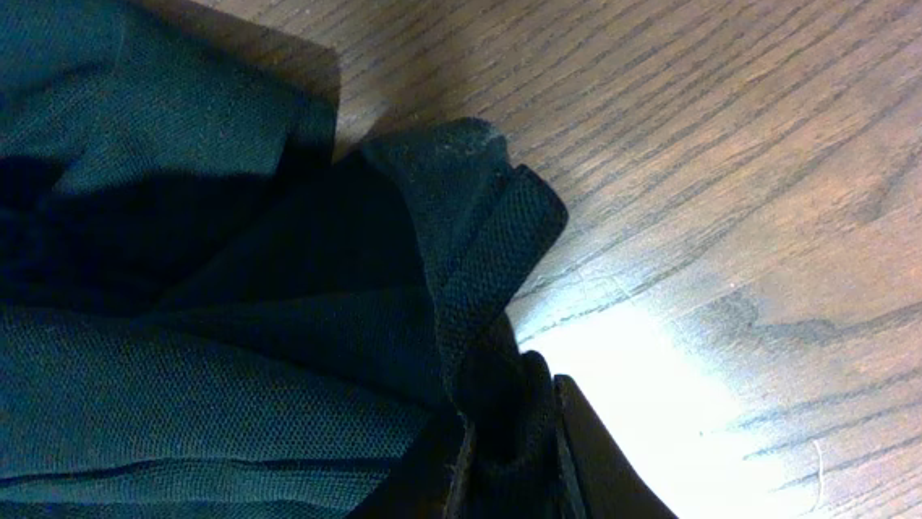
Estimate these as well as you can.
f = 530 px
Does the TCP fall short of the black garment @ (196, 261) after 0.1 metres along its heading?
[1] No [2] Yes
1
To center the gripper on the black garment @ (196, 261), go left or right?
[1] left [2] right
1
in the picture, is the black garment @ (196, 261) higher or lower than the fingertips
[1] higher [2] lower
1
